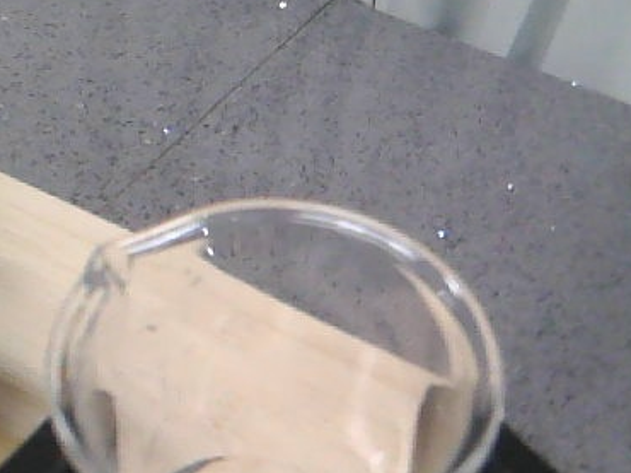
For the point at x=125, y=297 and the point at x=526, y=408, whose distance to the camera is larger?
the point at x=526, y=408
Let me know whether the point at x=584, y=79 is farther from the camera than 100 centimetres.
no
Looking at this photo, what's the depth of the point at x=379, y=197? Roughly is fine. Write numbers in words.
forty-six centimetres
